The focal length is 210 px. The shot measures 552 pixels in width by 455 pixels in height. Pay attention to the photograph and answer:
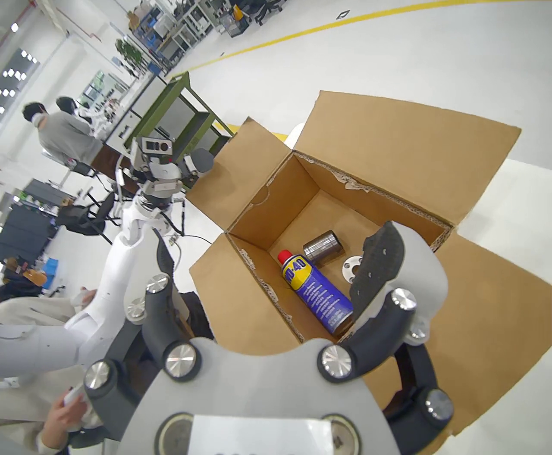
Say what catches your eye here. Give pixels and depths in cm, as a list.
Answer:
- can [317, 295]: 38.0 cm
- cylinder [323, 250]: 42.8 cm
- flange [351, 265]: 40.3 cm

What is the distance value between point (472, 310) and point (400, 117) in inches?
9.92

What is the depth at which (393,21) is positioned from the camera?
1.59 m

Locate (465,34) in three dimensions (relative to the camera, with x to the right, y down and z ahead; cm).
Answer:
(128.3, -120.1, 113.8)

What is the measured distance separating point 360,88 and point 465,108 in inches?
29.10

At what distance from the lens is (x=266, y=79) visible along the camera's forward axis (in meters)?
2.40

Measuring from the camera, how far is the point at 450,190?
228mm

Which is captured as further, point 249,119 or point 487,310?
point 249,119

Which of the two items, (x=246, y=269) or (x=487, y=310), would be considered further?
(x=246, y=269)

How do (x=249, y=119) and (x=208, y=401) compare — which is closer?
(x=208, y=401)

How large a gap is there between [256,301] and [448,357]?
0.813ft

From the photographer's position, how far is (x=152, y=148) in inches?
16.72

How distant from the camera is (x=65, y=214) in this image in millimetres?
2224

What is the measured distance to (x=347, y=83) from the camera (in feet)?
5.29

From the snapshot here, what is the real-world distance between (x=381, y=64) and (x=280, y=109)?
0.89 meters

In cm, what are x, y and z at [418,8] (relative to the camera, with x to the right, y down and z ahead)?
(125.0, -174.3, 147.6)

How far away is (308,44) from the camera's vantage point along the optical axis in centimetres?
222.9

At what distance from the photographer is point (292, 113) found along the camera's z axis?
1.80 meters
